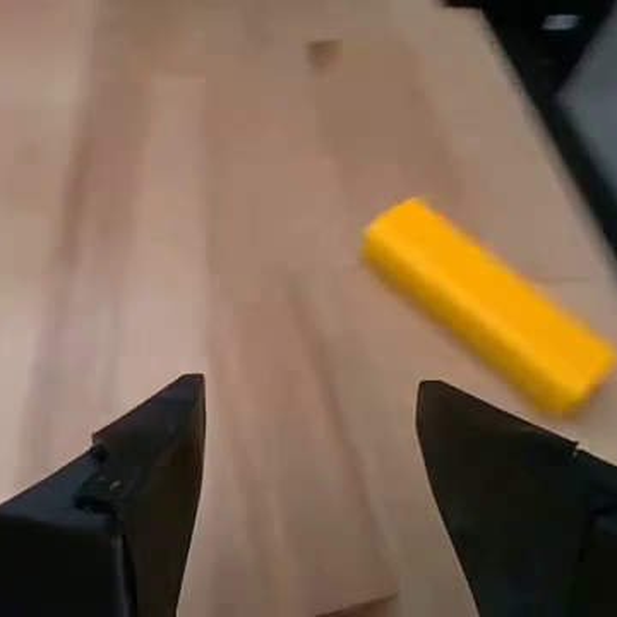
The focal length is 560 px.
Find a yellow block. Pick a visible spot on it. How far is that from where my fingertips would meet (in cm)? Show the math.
Where the fingertips would meet: pixel (316, 411), depth ≈ 11.0 cm
Yellow block: pixel (487, 305), depth ≈ 16.1 cm
Ahead = object depth − fingertip depth = 16.1 − 11.0 = 5.1 cm
Right of the fingertips ≈ 5.5 cm
Down from the fingertips ≈ -2.1 cm
Straight-line distance = √(ahead² + right² + down²) = √(5.1² + 5.5² + (-2.1)²) = 7.8 cm
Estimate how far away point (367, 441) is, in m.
0.152
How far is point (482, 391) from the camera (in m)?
0.164
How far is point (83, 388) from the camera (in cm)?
15.2
